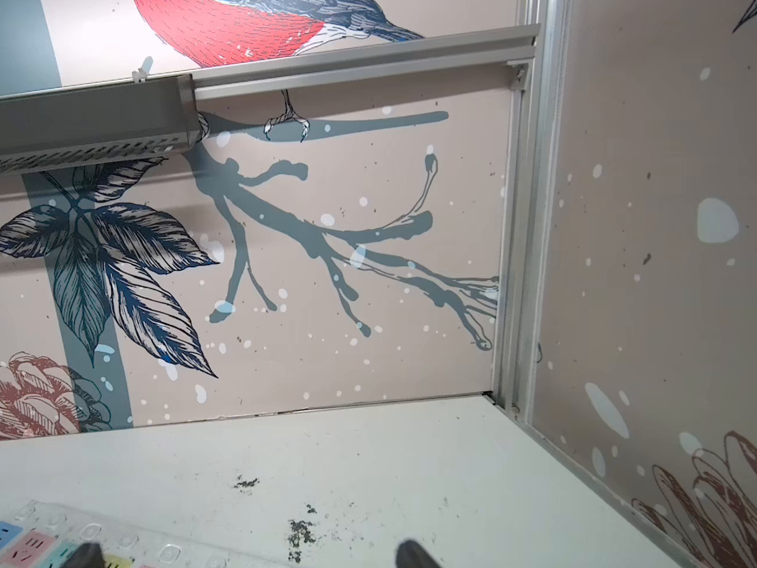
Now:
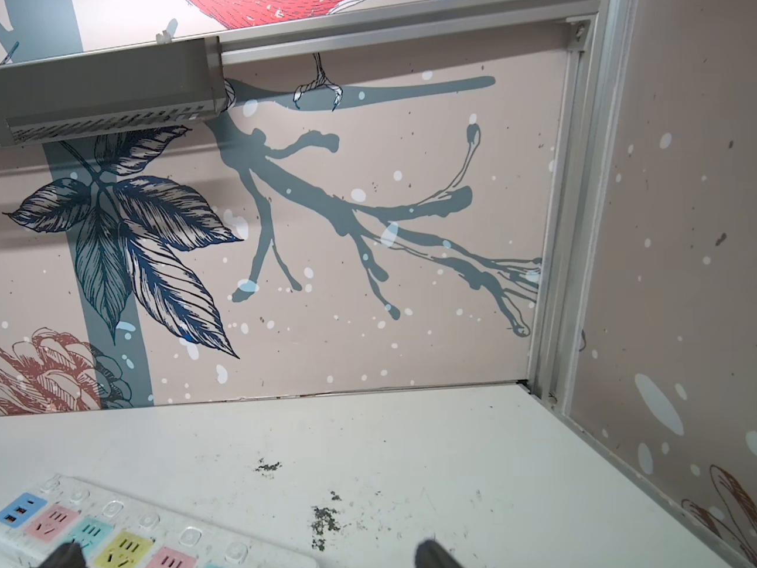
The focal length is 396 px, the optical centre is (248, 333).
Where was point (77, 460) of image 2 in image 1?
[55, 484]
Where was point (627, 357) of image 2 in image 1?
[577, 367]
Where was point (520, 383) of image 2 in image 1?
[485, 394]
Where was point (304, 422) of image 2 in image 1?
[282, 438]
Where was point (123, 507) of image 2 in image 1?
[101, 529]
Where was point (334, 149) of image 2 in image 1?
[303, 177]
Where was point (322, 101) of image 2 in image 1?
[291, 133]
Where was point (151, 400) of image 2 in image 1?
[130, 422]
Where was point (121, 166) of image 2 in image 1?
[99, 193]
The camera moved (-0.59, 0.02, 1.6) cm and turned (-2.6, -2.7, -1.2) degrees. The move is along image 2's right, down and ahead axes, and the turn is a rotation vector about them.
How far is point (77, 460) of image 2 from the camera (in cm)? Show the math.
Same point in image 1: (55, 484)
Lens distortion: small, but non-square pixels can throw off triangulation
Depth by eye ~ 47.8 cm
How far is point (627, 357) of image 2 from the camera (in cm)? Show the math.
Same point in image 1: (577, 367)
Lens distortion: small
Corrected for the turn = (577, 367) rotated by (2.6, 2.7, 1.2) degrees = (608, 357)
Shift in x = 608 - 627 = -19 px
Pixels from centre = 608 - 248 = 360 px
Depth = (focal length * move right - pixels from centre * move ahead) / shift = (396 * (-0.59) - 360 * 1.6) / (-19) = (-233.64 - 576) / (-19) = -809.64 / (-19) = 42.6 cm
